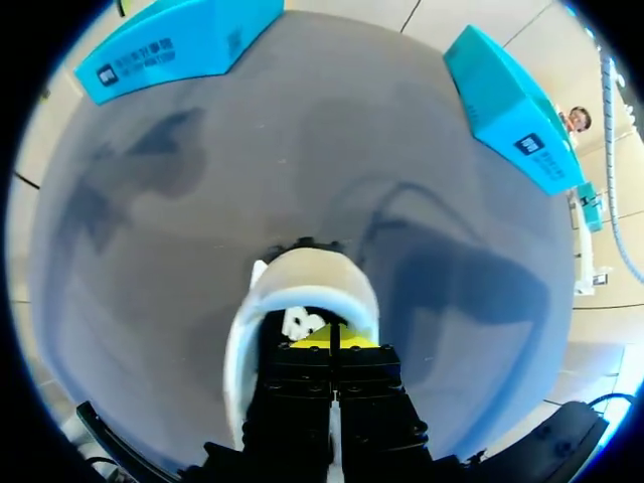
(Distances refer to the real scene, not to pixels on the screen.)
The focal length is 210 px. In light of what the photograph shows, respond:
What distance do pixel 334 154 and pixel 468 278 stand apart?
8.74 inches

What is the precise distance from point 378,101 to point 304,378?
1.020ft

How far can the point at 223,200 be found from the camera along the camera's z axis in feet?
0.594

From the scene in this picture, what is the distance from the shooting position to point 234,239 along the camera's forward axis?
180 millimetres

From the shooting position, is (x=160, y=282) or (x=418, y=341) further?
(x=418, y=341)

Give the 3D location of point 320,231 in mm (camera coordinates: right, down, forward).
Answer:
(-15, -15, 198)

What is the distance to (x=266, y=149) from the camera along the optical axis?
19.6 cm

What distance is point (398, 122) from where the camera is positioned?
9.39 inches

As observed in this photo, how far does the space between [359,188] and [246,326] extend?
17.1 centimetres

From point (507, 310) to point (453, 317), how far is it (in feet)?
0.457

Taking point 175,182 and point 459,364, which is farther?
point 459,364

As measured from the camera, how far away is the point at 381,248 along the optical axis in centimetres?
21.0

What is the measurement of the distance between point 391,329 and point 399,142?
219mm

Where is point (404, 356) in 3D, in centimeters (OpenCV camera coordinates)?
(7.4, 11.9, 20.1)

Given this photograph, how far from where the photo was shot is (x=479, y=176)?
263 millimetres

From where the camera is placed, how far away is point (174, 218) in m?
0.167

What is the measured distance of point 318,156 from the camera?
20.7 cm

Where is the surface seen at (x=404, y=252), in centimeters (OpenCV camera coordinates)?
(7.1, 0.5, 21.5)

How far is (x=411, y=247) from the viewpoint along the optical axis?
0.714ft

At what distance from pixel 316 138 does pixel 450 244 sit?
0.198 meters

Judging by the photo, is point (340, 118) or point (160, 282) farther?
point (340, 118)
